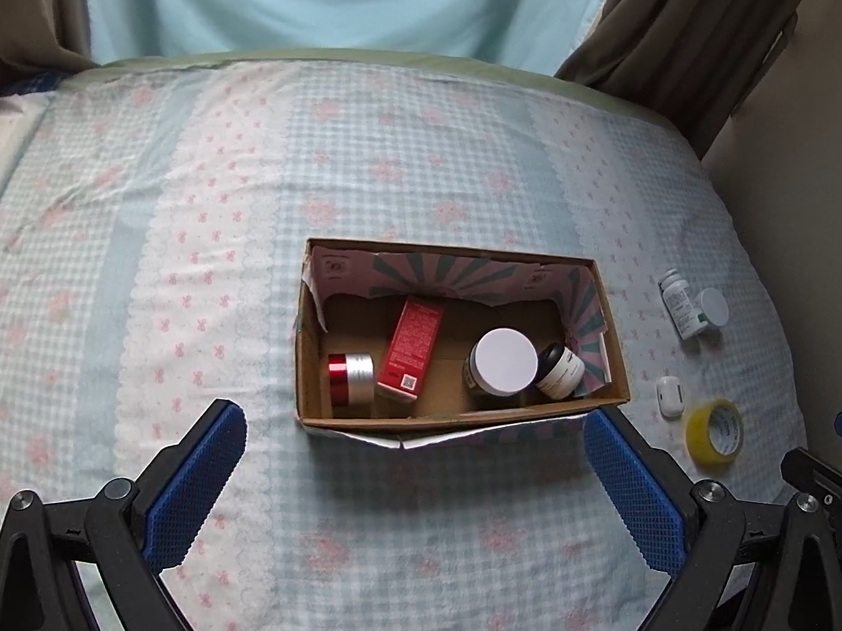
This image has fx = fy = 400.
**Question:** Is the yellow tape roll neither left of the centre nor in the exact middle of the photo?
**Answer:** yes

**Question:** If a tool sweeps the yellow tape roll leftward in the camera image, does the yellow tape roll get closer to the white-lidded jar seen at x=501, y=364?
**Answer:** yes

